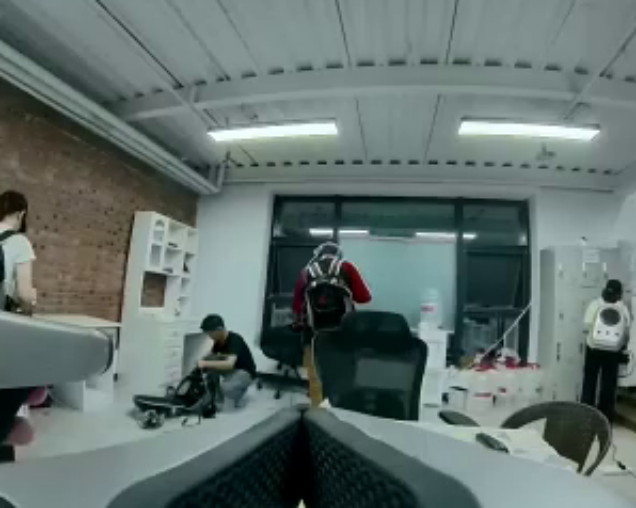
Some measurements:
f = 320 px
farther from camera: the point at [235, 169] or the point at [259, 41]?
point at [235, 169]
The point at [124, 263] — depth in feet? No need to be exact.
11
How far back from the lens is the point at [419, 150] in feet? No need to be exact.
12
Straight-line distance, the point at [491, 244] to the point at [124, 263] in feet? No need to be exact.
15
